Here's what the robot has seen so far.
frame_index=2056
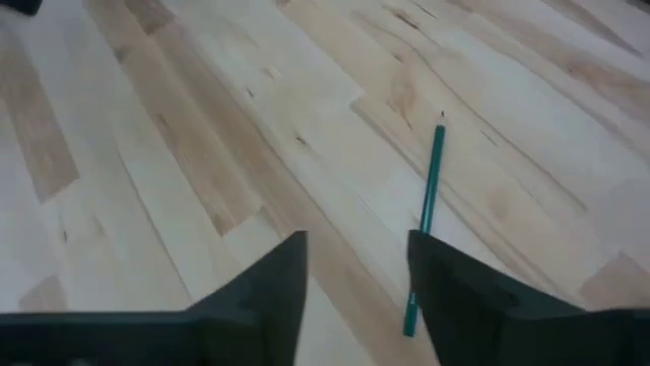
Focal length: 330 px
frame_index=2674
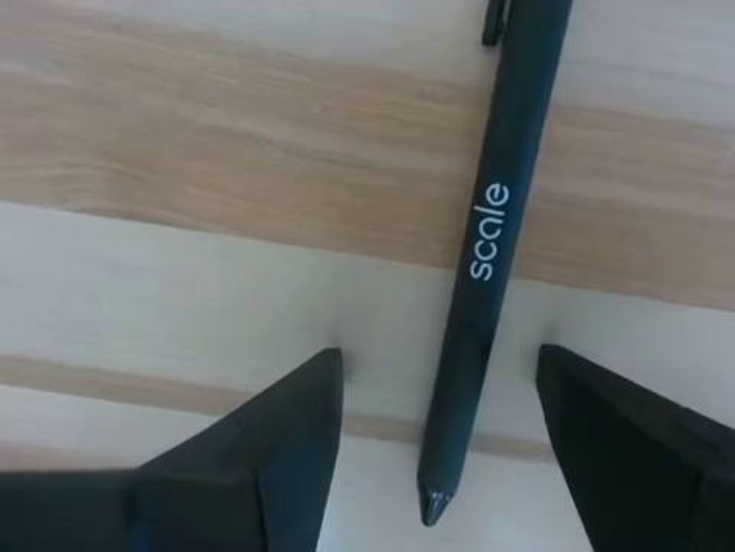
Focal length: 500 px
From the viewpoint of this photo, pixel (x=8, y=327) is 11.1 centimeters away.
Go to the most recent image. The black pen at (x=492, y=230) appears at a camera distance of 9.1 centimeters.
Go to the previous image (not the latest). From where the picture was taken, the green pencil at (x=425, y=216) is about 24.7 centimeters away.
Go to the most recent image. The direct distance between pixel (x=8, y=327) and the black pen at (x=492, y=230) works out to 10.5 centimeters.
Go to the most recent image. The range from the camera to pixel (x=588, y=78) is 8.5 centimeters.
